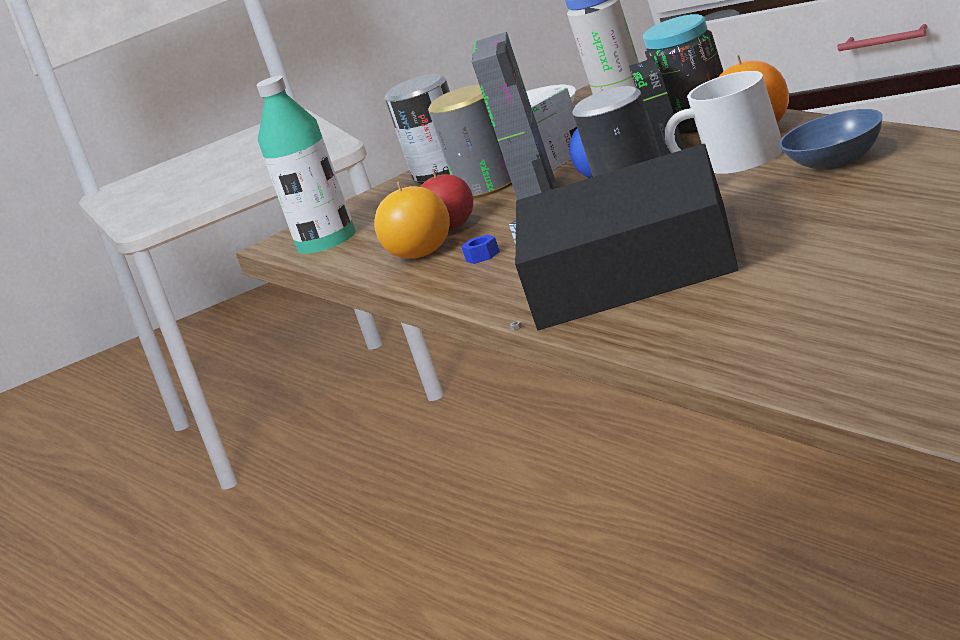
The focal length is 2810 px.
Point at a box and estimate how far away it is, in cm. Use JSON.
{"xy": [622, 237], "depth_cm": 261.3}
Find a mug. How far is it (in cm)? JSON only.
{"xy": [732, 122], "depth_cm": 288.8}
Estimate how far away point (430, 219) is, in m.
2.945
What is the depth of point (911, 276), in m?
2.466
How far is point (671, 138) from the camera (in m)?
2.916
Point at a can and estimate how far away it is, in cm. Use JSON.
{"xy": [418, 124], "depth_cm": 320.7}
